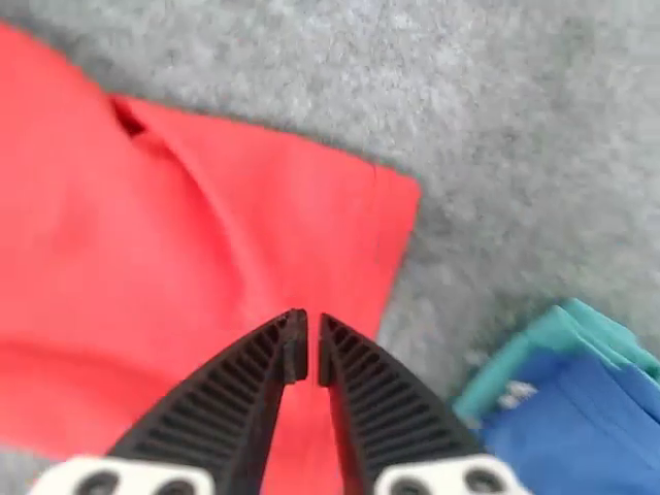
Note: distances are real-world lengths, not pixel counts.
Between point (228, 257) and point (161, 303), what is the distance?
0.099 ft

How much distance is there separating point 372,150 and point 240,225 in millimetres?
61

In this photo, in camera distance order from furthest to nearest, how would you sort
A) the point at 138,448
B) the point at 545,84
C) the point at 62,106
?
1. the point at 545,84
2. the point at 62,106
3. the point at 138,448

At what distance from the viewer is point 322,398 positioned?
0.644 feet

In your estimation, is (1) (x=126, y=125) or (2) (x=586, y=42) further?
(2) (x=586, y=42)

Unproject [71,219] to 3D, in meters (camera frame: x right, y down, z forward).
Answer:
(-0.096, -0.010, 0.167)

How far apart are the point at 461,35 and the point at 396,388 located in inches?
5.84

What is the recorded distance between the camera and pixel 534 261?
0.677 feet

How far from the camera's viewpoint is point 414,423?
0.288 ft

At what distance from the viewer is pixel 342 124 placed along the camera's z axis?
183mm

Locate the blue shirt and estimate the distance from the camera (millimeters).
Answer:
(562, 414), 170 millimeters

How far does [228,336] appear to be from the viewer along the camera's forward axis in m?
0.179

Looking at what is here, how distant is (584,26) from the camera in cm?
19.4

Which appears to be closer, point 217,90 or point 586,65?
point 217,90

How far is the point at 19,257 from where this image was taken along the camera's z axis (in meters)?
0.168

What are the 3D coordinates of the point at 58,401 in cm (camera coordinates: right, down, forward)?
(-10.1, 5.5, 16.7)

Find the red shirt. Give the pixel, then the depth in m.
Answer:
(156,259), 0.172 m

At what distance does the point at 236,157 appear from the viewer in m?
0.174

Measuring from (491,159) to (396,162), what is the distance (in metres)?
0.041
